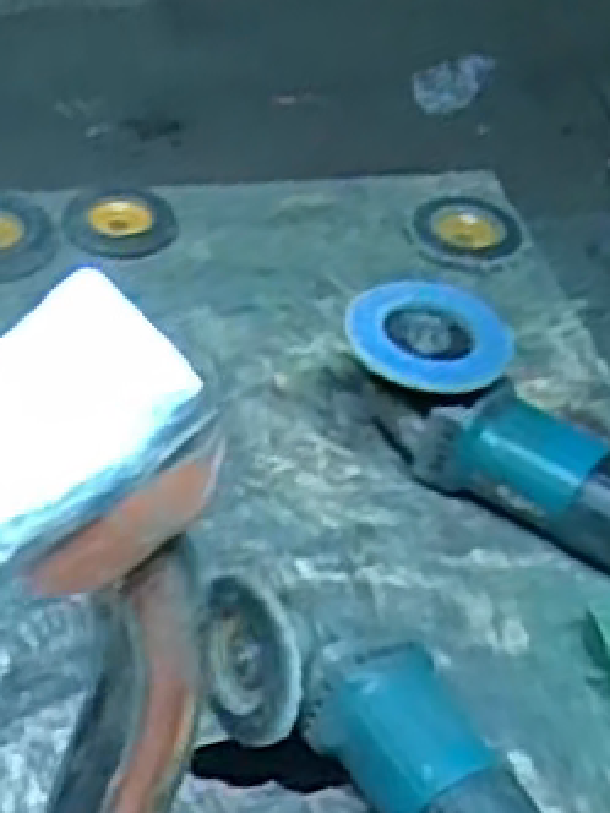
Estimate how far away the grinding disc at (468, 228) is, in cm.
112.5
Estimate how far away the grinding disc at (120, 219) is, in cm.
112.4
